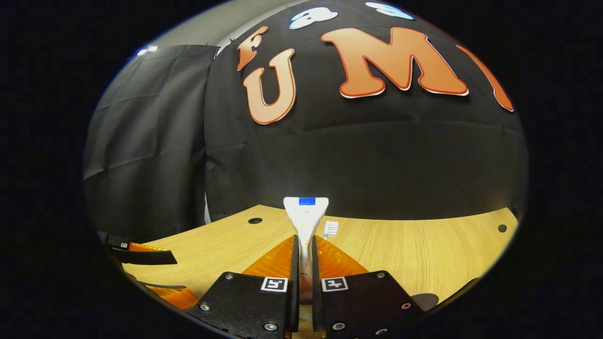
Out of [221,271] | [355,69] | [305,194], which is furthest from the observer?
[305,194]

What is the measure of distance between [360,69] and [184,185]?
2.763ft

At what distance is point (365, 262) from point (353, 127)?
34.5cm

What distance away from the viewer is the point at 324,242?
0.129m

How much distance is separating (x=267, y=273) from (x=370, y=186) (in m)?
0.355

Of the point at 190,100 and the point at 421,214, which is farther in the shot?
the point at 190,100

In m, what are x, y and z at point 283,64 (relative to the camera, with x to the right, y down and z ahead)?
(-0.069, -0.423, 0.380)

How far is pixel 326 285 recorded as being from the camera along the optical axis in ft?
0.207

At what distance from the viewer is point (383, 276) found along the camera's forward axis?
0.199 feet

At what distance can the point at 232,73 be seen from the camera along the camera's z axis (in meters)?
0.532

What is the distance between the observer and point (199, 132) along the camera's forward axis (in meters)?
0.612

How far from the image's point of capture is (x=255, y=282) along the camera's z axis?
0.062 meters

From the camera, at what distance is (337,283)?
2.51 inches

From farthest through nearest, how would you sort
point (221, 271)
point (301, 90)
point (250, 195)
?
point (250, 195) → point (301, 90) → point (221, 271)

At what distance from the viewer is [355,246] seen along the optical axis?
0.286 metres

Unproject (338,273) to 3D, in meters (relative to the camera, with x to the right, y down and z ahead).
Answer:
(0.023, 0.077, 0.080)

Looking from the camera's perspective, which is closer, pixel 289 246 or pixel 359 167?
pixel 289 246

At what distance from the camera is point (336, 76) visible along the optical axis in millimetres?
311

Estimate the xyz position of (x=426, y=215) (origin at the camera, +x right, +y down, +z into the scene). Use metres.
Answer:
(0.334, 0.129, 0.295)

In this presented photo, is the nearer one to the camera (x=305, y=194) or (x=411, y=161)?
(x=411, y=161)

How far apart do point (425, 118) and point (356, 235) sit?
359 millimetres

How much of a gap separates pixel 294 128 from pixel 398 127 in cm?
29.6

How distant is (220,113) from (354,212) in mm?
756
